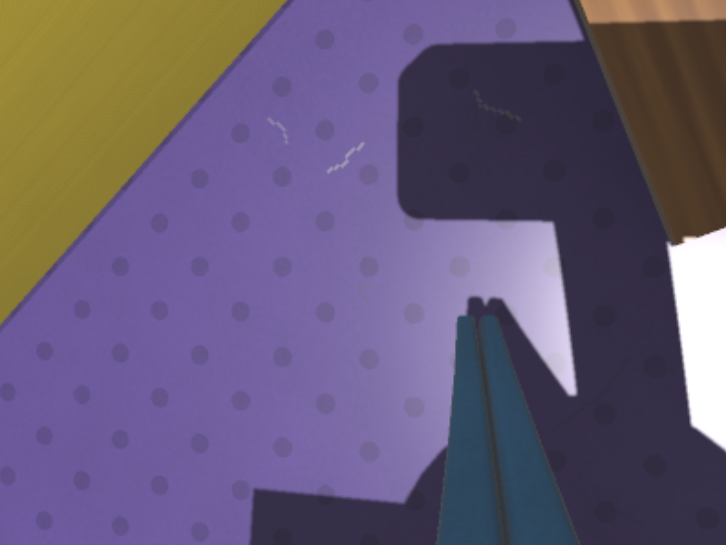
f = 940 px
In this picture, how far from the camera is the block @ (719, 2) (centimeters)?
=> ~11.5cm
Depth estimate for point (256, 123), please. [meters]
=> ~0.159m
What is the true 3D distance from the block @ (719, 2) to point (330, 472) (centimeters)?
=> ~9.3cm
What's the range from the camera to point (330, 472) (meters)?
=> ~0.157m
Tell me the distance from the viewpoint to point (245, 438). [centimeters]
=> ~16.1cm
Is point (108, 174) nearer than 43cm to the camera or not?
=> no
